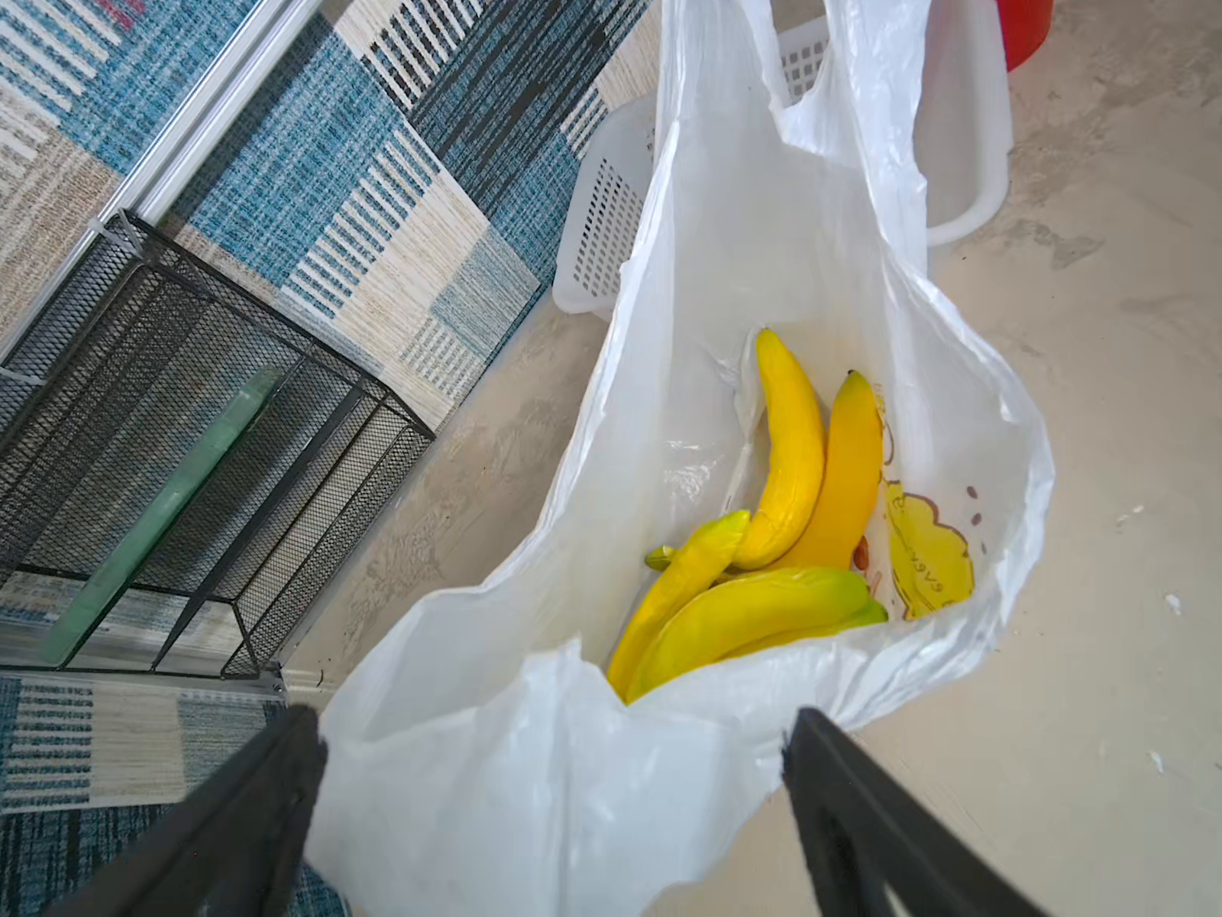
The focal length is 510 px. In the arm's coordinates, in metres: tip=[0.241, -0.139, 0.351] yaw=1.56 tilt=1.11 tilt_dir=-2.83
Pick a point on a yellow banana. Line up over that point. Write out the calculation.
Yellow banana: at (712, 545)
Going straight down, the gripper lands at: (834, 766)
Error right in the picture ≈ -0.025 m
Error up in the picture ≈ 0.111 m
Picture right, in the arm's axes = (cos(yaw), sin(yaw)) = (cos(1.56), sin(1.56)) = (0.011, 1.000)
Picture up, in the arm's axes = (-sin(yaw), cos(yaw)) = (-1.000, 0.011)
Move = error right × picture right + error up × picture up = -0.025 × (0.011, 1.000) + 0.111 × (-1.000, 0.011) = (-0.111, -0.024) m
Goal = tip + move = (0.241, -0.139) + (-0.111, -0.024) = (0.130, -0.163) m
Length of the move = √((-0.111)² + (-0.024)²) = 0.114 m
Already lined up (within 0.02 m)? 0.114 ≥ 0.02, so no
